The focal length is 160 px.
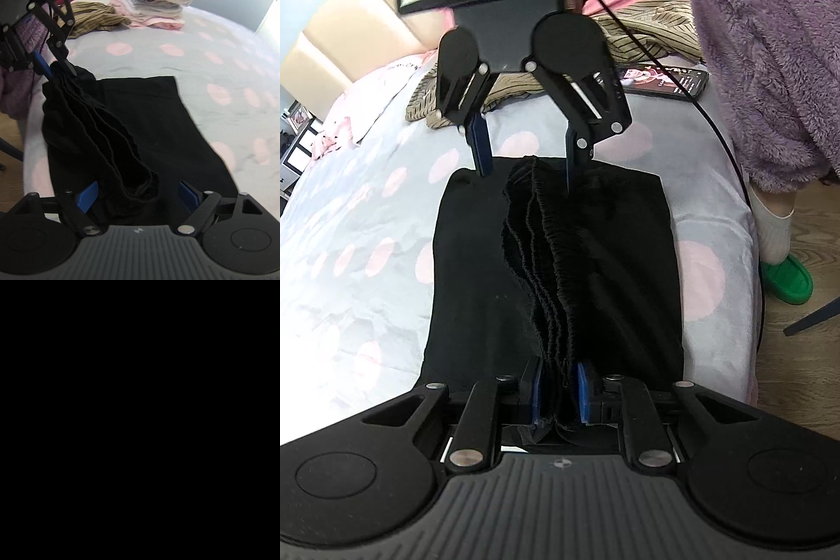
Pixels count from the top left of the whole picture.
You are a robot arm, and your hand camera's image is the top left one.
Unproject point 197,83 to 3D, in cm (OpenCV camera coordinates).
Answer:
(13.8, -13.8, 35.5)

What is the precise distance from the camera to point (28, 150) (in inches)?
9.16

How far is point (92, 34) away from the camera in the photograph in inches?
15.53

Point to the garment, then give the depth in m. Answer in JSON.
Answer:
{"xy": [163, 129], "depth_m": 0.259}

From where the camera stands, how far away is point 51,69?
0.161m

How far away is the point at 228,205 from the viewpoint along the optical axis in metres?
0.072

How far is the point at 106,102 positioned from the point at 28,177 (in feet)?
0.602

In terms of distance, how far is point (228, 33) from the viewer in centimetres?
64.3

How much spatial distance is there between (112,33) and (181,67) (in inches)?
9.19

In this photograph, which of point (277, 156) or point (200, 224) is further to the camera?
point (277, 156)

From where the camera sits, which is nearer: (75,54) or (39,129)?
(39,129)

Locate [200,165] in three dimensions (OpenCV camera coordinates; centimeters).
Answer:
(9.3, 3.8, 23.3)

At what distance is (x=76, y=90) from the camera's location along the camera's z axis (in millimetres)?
173

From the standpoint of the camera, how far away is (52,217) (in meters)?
0.174

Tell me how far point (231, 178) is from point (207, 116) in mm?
140

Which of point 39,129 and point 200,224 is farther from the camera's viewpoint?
point 39,129

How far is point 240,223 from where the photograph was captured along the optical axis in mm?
51

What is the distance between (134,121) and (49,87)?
0.460 ft
